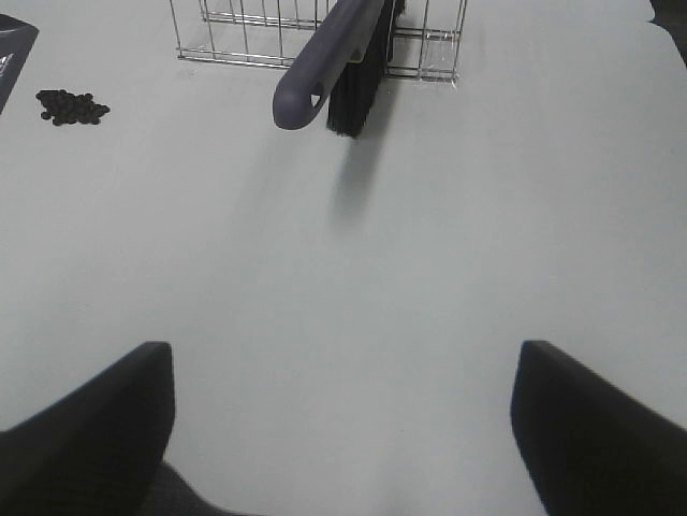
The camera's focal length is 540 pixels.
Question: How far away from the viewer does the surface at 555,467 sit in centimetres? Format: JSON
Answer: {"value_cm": 10.2}

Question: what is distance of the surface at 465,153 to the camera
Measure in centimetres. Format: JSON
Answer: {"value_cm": 48.6}

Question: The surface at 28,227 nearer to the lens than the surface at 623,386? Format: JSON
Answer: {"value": false}

